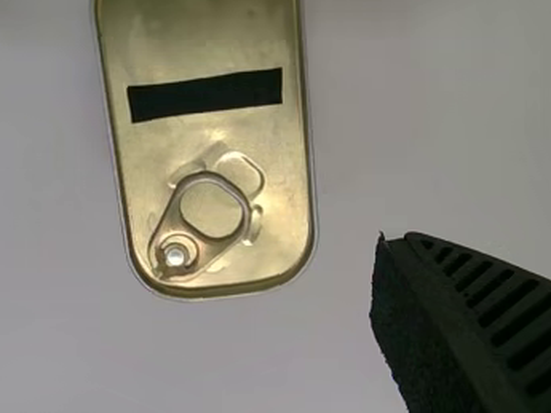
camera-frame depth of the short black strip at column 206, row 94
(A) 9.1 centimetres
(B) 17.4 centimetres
(B) 17.4 centimetres
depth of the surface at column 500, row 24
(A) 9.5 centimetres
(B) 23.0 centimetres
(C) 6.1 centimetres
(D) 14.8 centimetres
(B) 23.0 centimetres
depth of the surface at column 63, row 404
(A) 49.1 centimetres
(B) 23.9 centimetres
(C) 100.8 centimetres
(B) 23.9 centimetres
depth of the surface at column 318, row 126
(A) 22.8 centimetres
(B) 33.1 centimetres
(A) 22.8 centimetres
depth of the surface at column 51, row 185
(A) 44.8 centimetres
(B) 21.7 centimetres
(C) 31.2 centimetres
(B) 21.7 centimetres
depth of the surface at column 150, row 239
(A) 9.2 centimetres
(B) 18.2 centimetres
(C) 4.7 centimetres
(B) 18.2 centimetres
